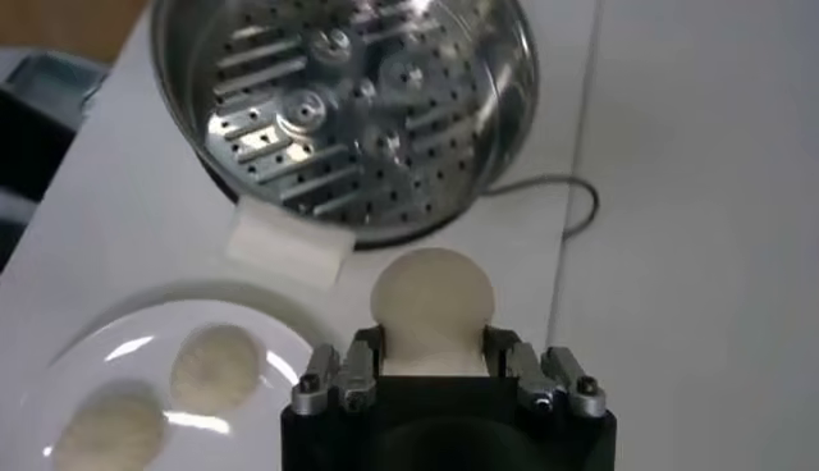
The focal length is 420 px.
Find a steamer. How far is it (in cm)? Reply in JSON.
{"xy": [344, 110], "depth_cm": 38.6}
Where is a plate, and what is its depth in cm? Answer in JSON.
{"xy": [128, 339], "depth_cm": 41.9}
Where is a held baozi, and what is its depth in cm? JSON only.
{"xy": [431, 307], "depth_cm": 23.0}
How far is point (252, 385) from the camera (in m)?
0.44
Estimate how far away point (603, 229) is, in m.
0.59
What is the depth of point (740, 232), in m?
0.64
